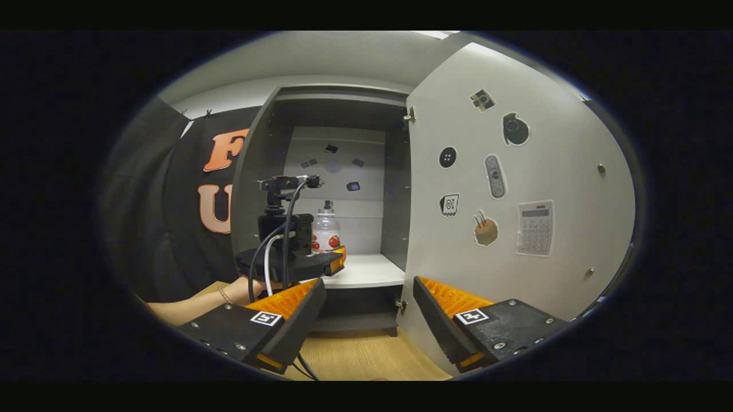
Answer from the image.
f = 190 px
The distance between the camera and point <366, 265> comes out to 537 millimetres.
The opened cabinet door located at <515, 229> and point <400, 165> differ in depth, and the closer of them is the opened cabinet door located at <515, 229>.
Between point <405, 254> and point <436, 170>, the one lying at greater depth is point <405, 254>.
Point <507, 164> sits 147 millimetres from the camera.
